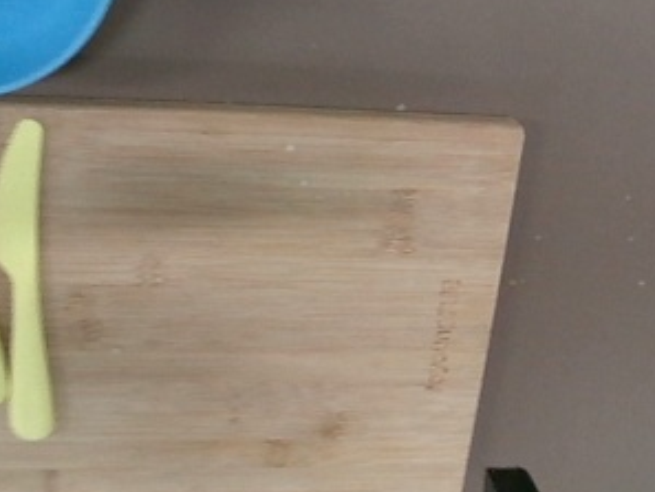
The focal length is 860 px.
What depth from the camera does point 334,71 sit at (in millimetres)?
408

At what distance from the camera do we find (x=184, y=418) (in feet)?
1.52

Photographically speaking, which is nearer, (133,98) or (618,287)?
(133,98)

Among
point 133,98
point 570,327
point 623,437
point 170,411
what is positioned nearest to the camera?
point 133,98

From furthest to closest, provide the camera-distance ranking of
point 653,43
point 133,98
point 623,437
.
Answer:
point 623,437 > point 653,43 > point 133,98

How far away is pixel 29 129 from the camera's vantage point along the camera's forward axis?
38.2 centimetres

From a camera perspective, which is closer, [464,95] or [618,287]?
[464,95]

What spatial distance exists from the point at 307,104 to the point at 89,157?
107 mm

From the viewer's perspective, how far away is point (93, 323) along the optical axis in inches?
16.99

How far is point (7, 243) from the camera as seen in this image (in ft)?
1.32

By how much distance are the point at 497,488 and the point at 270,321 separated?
0.30m

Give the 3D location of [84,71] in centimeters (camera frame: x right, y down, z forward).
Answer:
(-11.4, -8.2, 38.9)

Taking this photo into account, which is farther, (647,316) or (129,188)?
(647,316)

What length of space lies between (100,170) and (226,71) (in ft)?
0.25

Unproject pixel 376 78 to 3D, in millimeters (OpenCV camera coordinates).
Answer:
(23, -82, 412)

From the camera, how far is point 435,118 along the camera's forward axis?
41.5cm

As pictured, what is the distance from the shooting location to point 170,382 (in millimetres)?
453

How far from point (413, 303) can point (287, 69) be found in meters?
0.14

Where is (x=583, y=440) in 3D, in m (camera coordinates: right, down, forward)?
(0.152, 0.114, 0.529)

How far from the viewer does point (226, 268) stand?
0.43 meters

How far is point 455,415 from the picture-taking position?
489 millimetres

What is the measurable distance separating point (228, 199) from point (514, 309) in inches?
6.91

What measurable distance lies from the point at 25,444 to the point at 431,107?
276 millimetres
